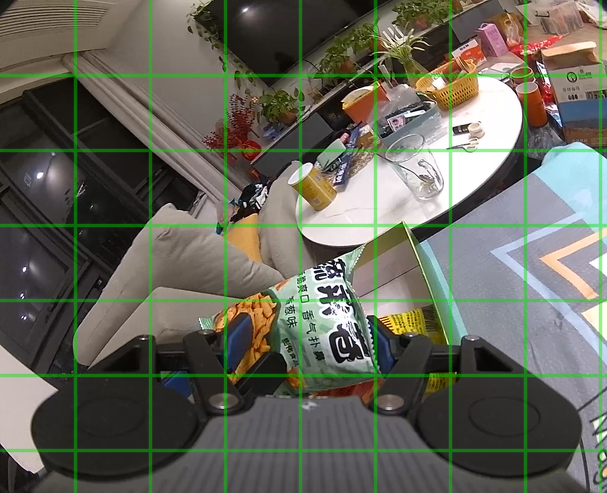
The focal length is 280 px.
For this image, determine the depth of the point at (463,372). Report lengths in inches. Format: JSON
{"estimate_in": 2.5}
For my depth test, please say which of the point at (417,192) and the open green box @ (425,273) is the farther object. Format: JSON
{"estimate": "point at (417,192)"}
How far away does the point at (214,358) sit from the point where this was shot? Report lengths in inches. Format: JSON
{"estimate_in": 3.0}
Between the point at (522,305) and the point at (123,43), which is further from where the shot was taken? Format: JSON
{"estimate": "point at (123,43)"}
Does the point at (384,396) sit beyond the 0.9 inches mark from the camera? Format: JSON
{"estimate": true}
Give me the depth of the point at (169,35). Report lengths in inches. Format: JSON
{"estimate_in": 62.9}
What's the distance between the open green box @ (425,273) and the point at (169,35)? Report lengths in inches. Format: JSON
{"estimate_in": 101.3}
